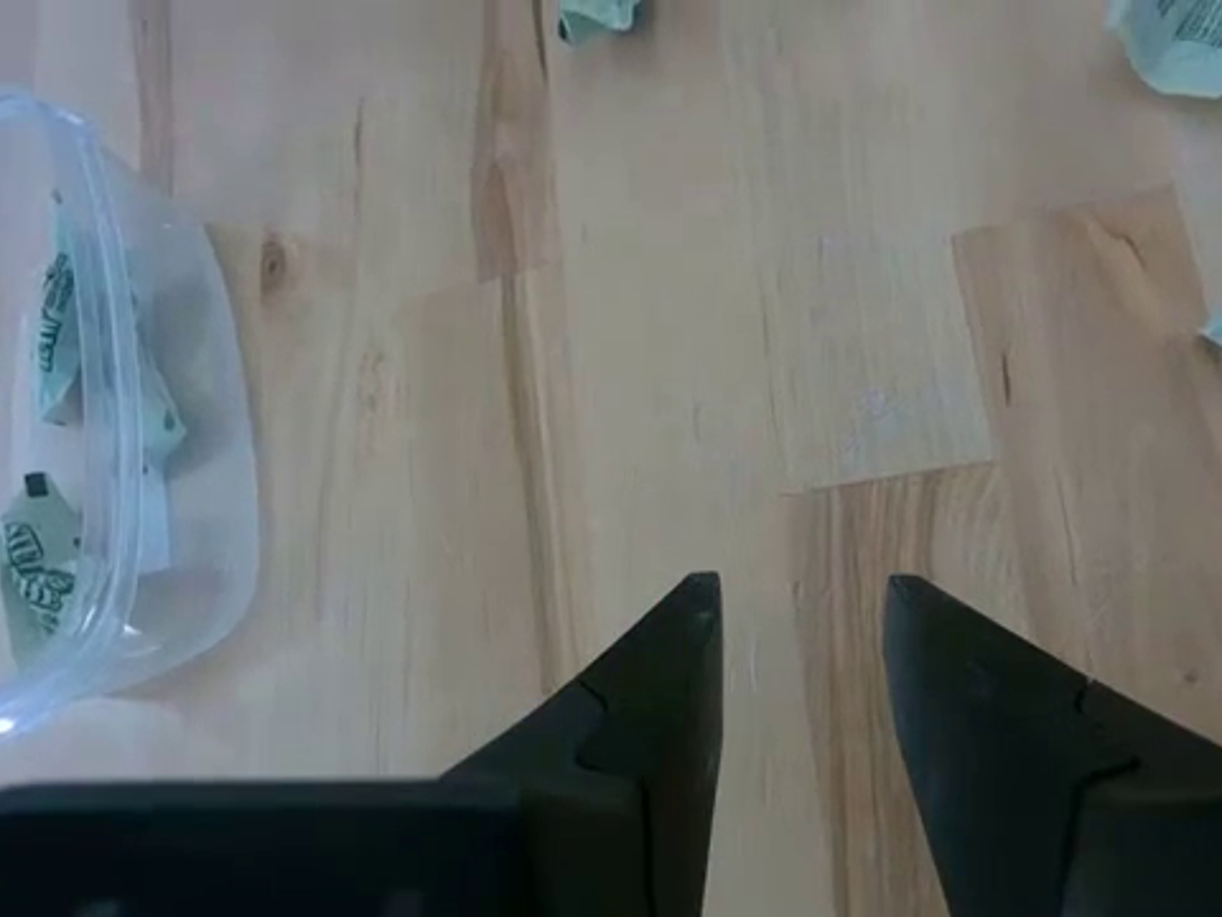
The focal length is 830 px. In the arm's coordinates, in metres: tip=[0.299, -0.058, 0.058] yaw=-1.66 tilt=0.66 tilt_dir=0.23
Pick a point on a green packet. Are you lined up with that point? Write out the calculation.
Green packet: pixel (29, 543)
Where the gripper would land, going straight down: (850, 639)
Error right in the picture ≈ -0.202 m
Error up in the picture ≈ 0.025 m
Picture right, in the arm's axes = (cos(yaw), sin(yaw)) = (cos(-1.66), sin(-1.66)) = (-0.089, -0.996)
Picture up, in the arm's axes = (-sin(yaw), cos(yaw)) = (0.996, -0.089)
Move = error right · picture right + error up · picture up = -0.202 · (-0.089, -0.996) + 0.025 · (0.996, -0.089) = (0.043, 0.199) m
Target = tip + move = (0.299, -0.058) + (0.043, 0.199) = (0.342, 0.141) m
Distance to move = √(0.043² + 0.199²) = 0.204 m
Lined up (within 0.02 m)? 0.204 ≥ 0.02, so no
